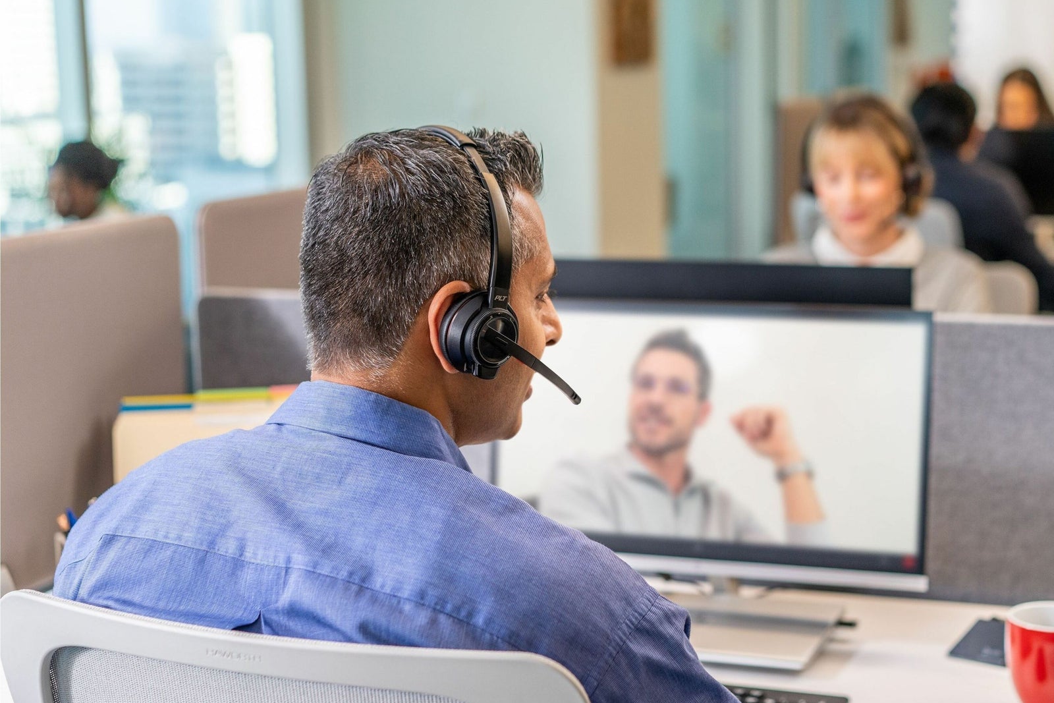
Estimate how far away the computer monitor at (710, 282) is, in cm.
144.9
